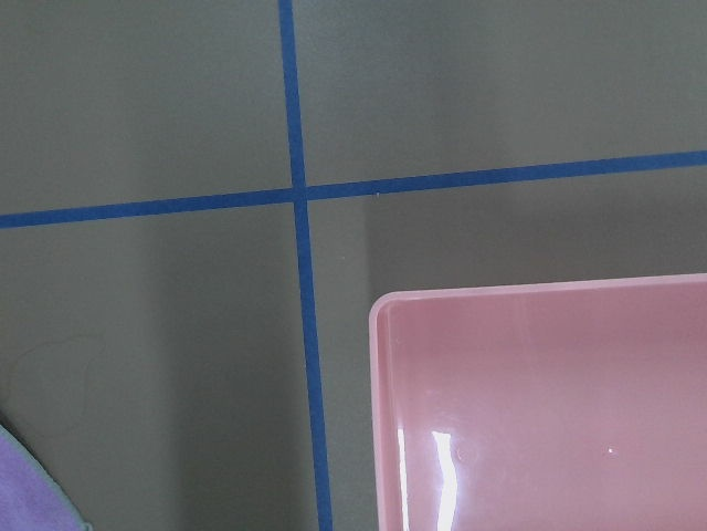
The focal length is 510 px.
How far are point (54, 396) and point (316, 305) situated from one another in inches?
8.18

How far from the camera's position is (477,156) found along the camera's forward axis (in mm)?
365

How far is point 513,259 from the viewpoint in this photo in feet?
1.192

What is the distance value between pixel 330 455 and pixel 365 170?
207 millimetres

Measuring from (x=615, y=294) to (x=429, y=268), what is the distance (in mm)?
131

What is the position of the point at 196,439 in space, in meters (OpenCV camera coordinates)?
(-0.116, 0.129, 0.375)

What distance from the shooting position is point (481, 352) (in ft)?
1.188

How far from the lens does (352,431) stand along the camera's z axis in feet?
1.211

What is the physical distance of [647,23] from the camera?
1.177ft

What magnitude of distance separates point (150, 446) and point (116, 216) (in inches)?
6.76

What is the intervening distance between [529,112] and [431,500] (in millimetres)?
285

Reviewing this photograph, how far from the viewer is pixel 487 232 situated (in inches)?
14.34

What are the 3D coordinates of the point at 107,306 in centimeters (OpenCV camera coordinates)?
(-18.3, 3.2, 37.8)

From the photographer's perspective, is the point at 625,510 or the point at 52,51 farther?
the point at 52,51

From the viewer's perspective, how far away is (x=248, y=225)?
0.373 meters

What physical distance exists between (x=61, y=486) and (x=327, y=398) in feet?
0.692

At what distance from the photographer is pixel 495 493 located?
14.22 inches

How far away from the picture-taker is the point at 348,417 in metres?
0.369

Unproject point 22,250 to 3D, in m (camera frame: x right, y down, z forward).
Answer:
(-0.248, -0.010, 0.381)

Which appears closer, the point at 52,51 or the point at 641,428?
the point at 641,428
